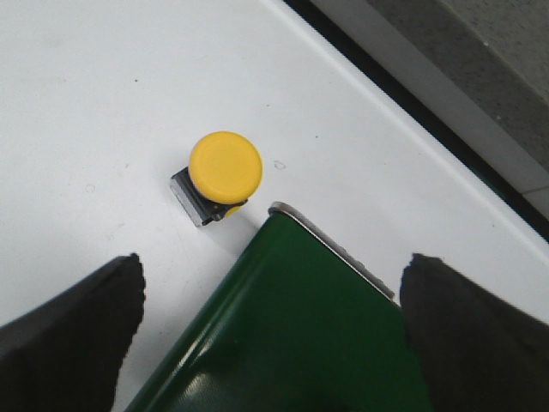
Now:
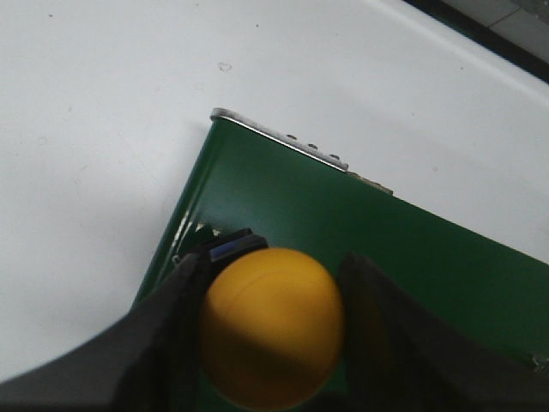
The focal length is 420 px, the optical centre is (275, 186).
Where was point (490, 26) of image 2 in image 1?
[523, 193]
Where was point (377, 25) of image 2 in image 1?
[423, 165]
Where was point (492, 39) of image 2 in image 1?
[522, 206]
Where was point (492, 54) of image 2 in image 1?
[521, 219]
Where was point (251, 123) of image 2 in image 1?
[311, 225]
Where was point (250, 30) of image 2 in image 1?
[311, 139]
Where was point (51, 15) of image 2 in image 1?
[136, 81]
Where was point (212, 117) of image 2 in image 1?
[270, 209]
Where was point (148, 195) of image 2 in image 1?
[175, 270]
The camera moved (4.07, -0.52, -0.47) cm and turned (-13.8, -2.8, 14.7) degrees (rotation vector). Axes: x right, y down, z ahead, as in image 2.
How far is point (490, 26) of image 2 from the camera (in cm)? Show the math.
Same point in image 1: (523, 193)
Lens distortion: small
With the camera's turn undone = (523, 193) rotated by (13.8, 2.8, -14.7) degrees = (543, 18)
Parallax in x = 543 − 490 = 53 px
Pixels from centre = 543 − 275 = 268 px
Depth = (focal length × move right − pixels from centre × move ahead) ÷ parallax = (420 × 4.07 − 268 × (-0.47)) ÷ 53 = (1709.4 − (-125.96)) ÷ 53 = 1835.36 ÷ 53 = 34.6 cm
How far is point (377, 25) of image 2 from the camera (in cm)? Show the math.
Same point in image 1: (423, 165)
Lens distortion: small
With the camera's turn undone = (423, 165) rotated by (13.8, 2.8, -14.7) degrees = (431, 17)
Parallax in x = 431 − 377 = 54 px
Pixels from centre = 431 − 275 = 156 px
Depth = (focal length × move right − pixels from centre × move ahead) ÷ parallax = (420 × 4.07 − 156 × (-0.47)) ÷ 54 = (1709.4 − (-73.32)) ÷ 54 = 1782.72 ÷ 54 = 33.0 cm
